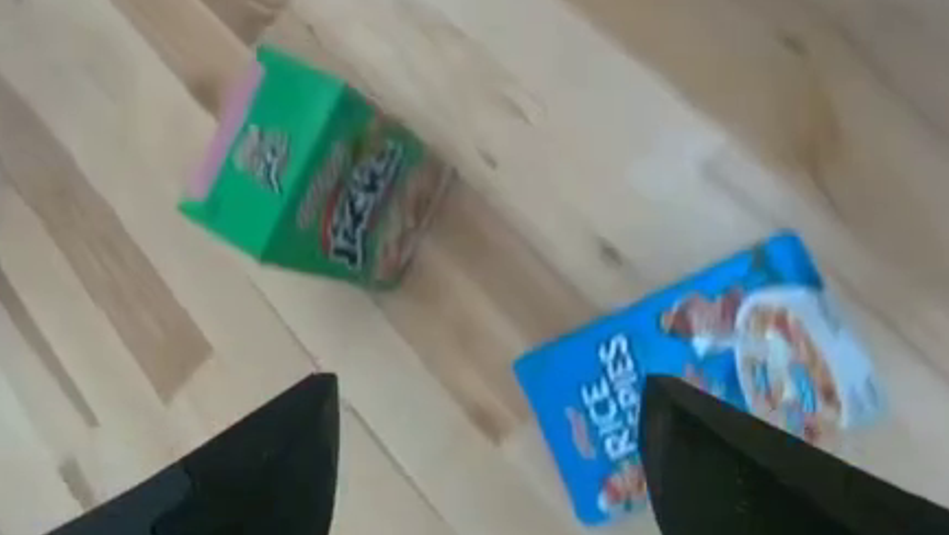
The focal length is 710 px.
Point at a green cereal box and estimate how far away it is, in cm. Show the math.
Position in the image: (318, 185)
Edge pixels: (276, 263), (362, 95)
Apparent span = √((362 − 276)² + (263 − 95)²) = 189 px
Actual span ≈ 7.0 cm
Distance from the camera = focal length × actual span / apparent span = 710 × 7.0 / 189 = 26.3 cm
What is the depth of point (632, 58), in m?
0.332
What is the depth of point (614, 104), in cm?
33.3
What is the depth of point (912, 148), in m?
0.288
